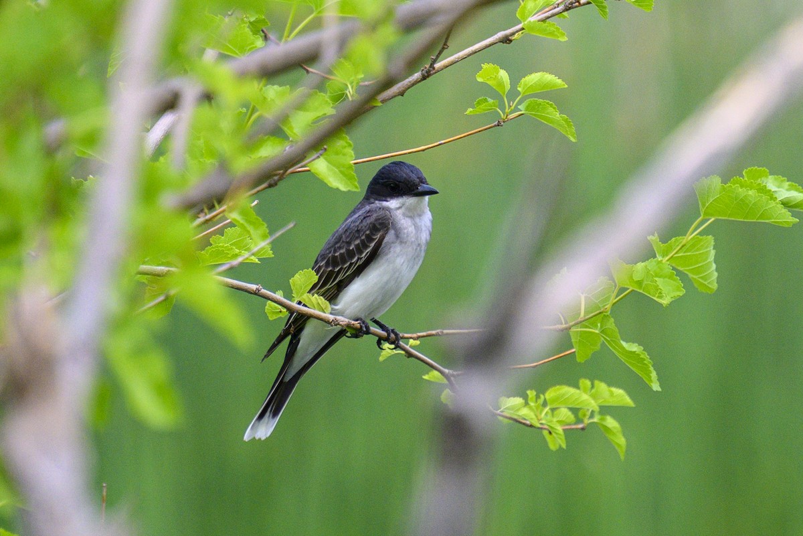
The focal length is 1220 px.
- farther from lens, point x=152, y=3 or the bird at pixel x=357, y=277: The bird at pixel x=357, y=277
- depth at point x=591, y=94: 0.854 meters
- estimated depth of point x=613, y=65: 0.860 meters
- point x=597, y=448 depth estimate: 0.794 meters
